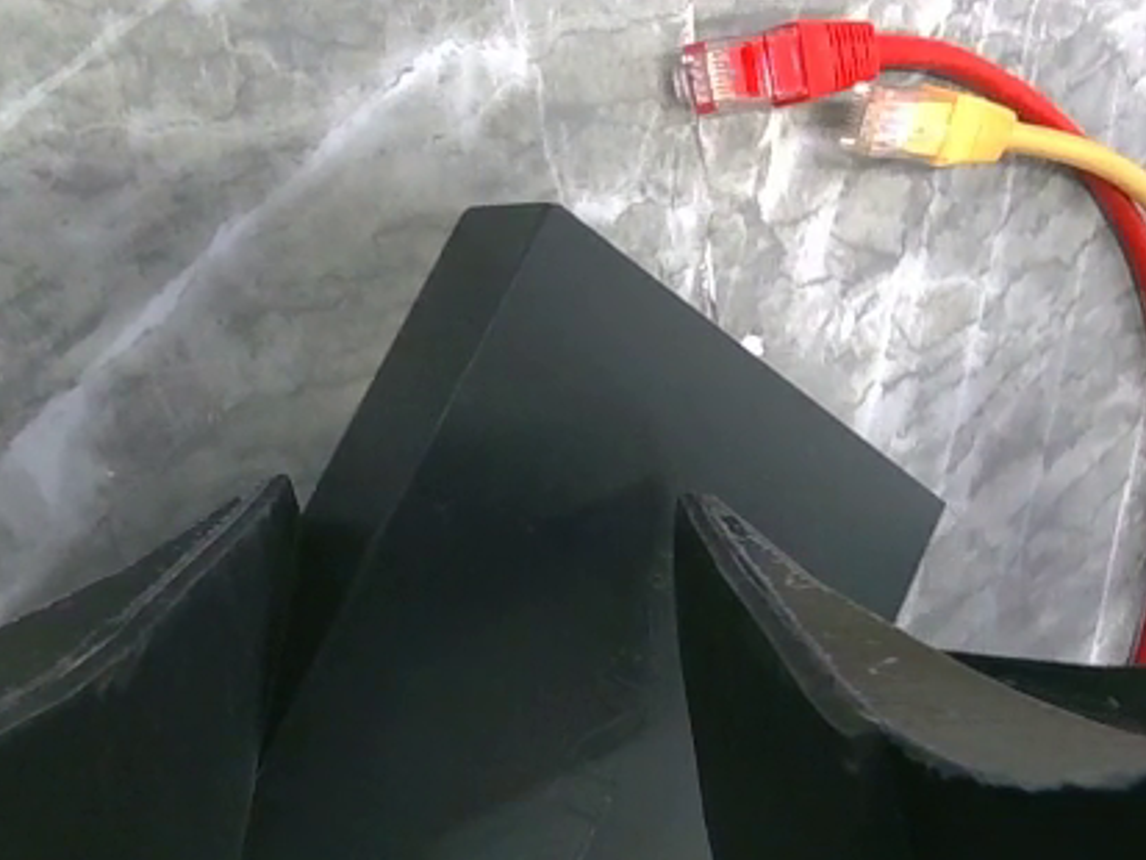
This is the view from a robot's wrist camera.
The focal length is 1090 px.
### Before I do anything, I need to know how wide the yellow plug at pixel (x=928, y=123) is.
~1.3 cm

### If you measured straight from the yellow plug at pixel (x=928, y=123) to the red plug at pixel (x=792, y=62) with a ruler, what would you get?
~3.1 cm

### To grasp the red plug at pixel (x=792, y=62), what opening width is needed?
~1.2 cm

